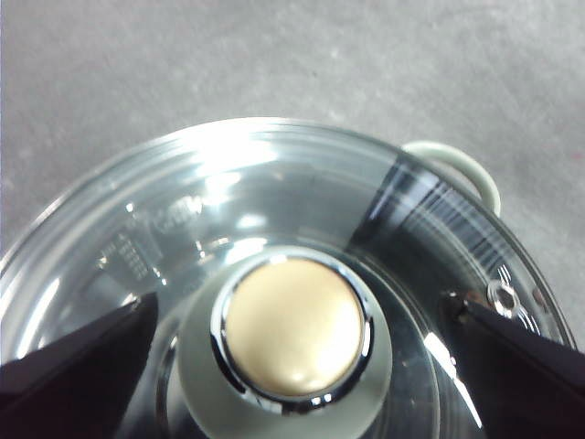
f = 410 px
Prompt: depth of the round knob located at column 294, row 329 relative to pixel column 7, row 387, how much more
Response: 4.1 cm

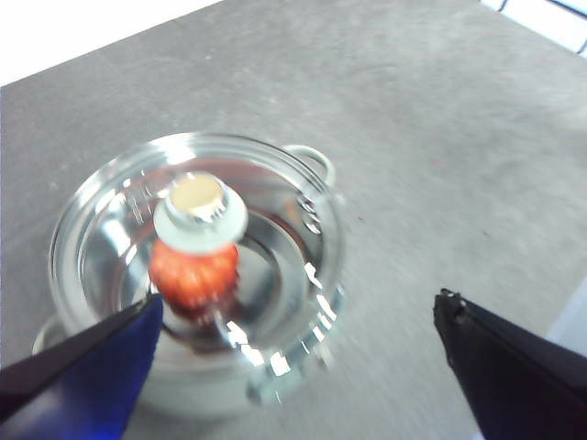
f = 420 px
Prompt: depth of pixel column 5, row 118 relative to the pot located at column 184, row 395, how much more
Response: 27.1 cm

